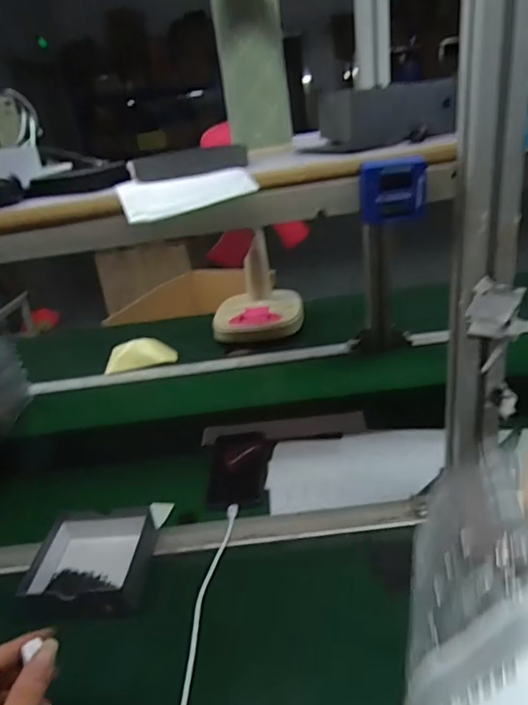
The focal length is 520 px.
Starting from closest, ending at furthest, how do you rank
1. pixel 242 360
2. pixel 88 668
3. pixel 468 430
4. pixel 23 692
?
pixel 23 692 → pixel 88 668 → pixel 468 430 → pixel 242 360

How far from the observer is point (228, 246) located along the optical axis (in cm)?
107.1

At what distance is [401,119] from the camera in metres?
0.513

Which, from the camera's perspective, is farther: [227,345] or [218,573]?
[227,345]

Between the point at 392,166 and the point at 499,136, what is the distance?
83 millimetres

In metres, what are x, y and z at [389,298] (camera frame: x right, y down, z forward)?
(0.228, -0.098, 0.953)

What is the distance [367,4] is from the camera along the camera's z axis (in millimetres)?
764

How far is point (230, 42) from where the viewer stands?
0.556m

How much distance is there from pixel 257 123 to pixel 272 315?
527 millimetres

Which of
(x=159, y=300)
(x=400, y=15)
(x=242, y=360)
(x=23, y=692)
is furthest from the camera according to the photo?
(x=159, y=300)

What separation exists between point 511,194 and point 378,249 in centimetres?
48.3

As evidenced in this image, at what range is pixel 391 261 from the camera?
3.053ft

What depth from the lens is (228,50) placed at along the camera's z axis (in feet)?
1.840

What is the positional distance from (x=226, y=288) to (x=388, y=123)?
1903mm

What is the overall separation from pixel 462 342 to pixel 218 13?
421 mm

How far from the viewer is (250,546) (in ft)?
1.910

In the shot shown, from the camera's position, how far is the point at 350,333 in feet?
3.416

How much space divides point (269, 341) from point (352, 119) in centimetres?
60.3

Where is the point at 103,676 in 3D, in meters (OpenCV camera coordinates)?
(-0.135, 0.273, 0.441)

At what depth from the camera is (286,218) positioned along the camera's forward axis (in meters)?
0.480

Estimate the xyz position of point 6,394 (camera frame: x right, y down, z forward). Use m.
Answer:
(-0.454, 0.075, 0.925)

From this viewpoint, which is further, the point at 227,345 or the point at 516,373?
the point at 227,345

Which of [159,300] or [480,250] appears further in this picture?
[159,300]
